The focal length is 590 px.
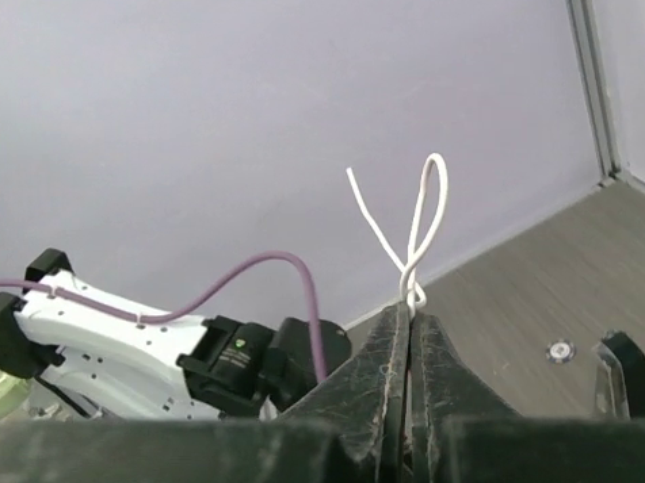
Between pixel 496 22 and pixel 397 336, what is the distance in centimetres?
88.2

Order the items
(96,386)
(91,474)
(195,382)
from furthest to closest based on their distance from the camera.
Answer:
(96,386)
(195,382)
(91,474)

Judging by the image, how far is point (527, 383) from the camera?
75.1 cm

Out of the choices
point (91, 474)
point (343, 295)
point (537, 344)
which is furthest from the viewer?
point (343, 295)

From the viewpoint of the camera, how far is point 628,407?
0.504 m

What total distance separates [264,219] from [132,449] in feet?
3.077

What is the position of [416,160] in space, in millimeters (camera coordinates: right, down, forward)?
(159, -136, 968)

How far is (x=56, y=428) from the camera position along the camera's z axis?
0.037 m

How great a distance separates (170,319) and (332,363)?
18.3 cm

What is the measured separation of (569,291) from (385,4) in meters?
0.504

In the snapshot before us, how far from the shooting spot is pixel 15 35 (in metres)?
0.790

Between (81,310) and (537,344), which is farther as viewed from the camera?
(537,344)

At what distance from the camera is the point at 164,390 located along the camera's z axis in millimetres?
681

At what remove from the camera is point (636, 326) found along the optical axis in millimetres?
738

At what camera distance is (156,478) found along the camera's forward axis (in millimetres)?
34

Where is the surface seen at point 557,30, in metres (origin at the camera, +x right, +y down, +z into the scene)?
(0.381, -0.344, 0.904)

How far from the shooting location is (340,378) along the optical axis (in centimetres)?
9.5

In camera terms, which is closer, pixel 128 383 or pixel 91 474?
pixel 91 474

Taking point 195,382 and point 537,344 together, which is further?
point 537,344

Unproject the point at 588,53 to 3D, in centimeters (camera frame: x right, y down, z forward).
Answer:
(43.8, -31.2, 91.1)

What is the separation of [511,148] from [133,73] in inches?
23.61

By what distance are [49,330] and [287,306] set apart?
48.5 centimetres

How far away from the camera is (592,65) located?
92.1 cm
